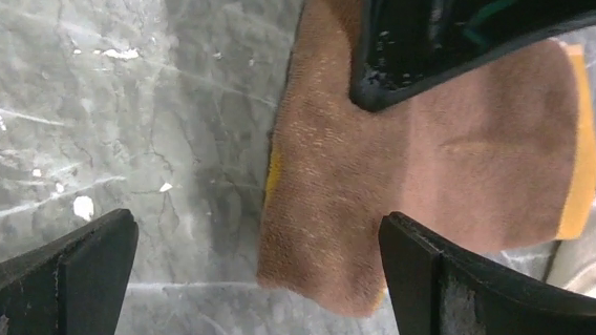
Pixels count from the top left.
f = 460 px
> Is the small white scrap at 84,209 to the right of the brown cloth at 461,160 or to the left of it, in the image?
left
> What is the depth of the brown cloth at 461,160 relative to the small white scrap, as seen from the camera: closer or farther?
farther
